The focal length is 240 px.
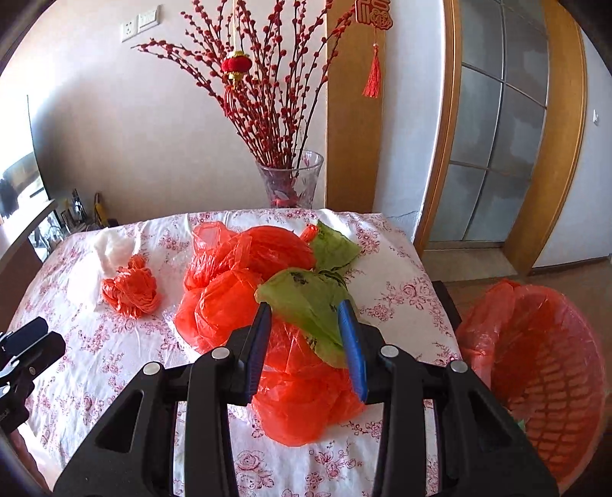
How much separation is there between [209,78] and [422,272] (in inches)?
28.23

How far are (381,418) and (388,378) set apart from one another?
0.376ft

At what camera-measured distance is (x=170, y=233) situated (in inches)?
11.75

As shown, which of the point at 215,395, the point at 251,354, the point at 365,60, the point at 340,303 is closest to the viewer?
the point at 215,395

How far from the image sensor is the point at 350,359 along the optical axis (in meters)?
0.086

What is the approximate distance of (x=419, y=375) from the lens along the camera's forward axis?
6.2cm

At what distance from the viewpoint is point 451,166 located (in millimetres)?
962

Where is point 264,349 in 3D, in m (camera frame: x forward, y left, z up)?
(0.095, 0.018, -0.044)

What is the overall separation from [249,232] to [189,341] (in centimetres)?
10.1

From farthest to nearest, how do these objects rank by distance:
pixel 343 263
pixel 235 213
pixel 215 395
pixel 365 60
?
1. pixel 365 60
2. pixel 235 213
3. pixel 343 263
4. pixel 215 395

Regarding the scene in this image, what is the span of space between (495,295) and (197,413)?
0.284m

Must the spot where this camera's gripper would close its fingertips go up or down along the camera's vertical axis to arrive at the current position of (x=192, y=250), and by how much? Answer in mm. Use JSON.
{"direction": "up", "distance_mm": 33}

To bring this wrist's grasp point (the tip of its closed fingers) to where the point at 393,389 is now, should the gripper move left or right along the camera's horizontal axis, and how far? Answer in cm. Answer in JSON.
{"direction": "right", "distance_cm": 2.5}

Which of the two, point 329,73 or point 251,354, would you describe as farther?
point 329,73

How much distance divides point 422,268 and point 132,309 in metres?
0.329

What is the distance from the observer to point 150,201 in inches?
30.59

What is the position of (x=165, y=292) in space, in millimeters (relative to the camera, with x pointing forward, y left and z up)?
(231, 159, -50)

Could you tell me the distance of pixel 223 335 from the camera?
0.440 ft

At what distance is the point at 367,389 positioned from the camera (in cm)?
6.4

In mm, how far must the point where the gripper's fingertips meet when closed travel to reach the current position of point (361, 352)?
54

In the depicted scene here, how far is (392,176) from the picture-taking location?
71.9cm

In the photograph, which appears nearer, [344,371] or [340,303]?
[340,303]

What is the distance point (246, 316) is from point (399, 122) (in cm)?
70.2

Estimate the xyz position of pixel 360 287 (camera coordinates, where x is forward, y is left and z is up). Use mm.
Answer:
(241, -58, -41)

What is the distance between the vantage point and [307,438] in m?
0.120

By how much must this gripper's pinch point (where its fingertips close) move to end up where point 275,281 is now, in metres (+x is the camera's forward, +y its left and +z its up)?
(0.004, 0.018, 0.018)

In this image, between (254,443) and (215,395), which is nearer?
(215,395)
